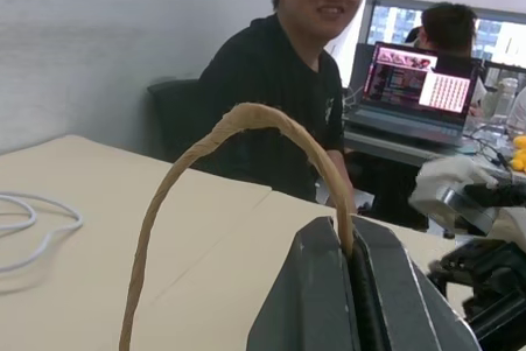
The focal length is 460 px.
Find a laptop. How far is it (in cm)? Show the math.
Pixel: (418, 95)
Edges: (366, 81), (469, 104)
Apparent size = √((469 − 366)² + (104 − 81)²) = 106 px
Physical size ≈ 31.4 cm
Distance = focal length × physical size ÷ apparent size = 460 × 31.4 ÷ 106 = 136.3 cm
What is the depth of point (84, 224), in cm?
56.6
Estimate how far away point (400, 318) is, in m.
0.06
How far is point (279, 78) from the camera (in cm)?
94.0
